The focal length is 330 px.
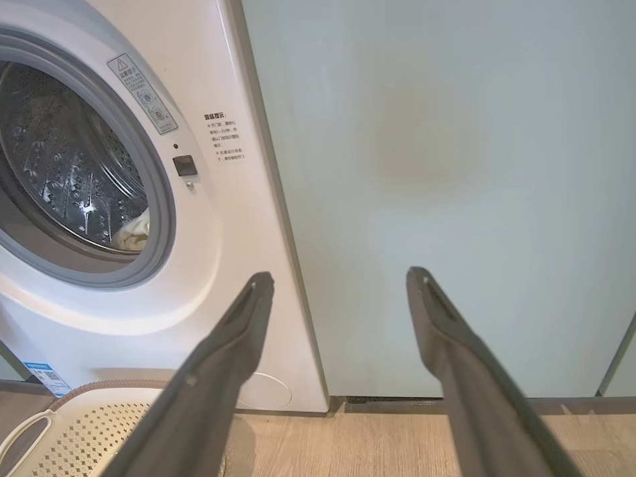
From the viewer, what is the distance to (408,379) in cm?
48.0

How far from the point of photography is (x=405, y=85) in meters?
0.27

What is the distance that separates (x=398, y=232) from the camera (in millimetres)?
347

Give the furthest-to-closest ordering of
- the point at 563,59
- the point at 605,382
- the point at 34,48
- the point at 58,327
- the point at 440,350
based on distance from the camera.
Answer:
the point at 58,327 > the point at 605,382 > the point at 34,48 > the point at 563,59 > the point at 440,350

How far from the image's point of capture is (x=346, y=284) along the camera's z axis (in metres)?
0.40

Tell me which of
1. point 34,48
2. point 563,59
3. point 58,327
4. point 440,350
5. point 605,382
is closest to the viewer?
point 440,350

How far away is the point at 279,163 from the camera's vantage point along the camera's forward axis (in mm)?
327

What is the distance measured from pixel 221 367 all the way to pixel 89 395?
644 millimetres

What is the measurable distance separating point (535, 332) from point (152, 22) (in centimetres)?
53.2

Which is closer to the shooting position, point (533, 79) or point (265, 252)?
point (533, 79)

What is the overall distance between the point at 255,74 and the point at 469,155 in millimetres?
207

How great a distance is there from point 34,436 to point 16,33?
0.55m

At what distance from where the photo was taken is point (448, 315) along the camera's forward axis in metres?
0.08

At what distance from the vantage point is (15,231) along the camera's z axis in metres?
0.48

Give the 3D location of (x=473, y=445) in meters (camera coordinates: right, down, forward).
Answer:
(0.030, 0.040, 0.060)

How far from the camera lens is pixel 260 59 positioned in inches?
10.91

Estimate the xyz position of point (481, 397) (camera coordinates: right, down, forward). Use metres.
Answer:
(0.032, 0.032, 0.062)

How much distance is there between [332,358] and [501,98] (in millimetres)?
388

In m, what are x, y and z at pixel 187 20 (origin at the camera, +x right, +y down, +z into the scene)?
(-0.108, -0.180, 0.269)

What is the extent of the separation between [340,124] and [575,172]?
0.745ft

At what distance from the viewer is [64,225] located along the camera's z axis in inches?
21.79

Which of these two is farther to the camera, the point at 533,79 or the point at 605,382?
the point at 605,382

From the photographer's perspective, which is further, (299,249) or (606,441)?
(606,441)
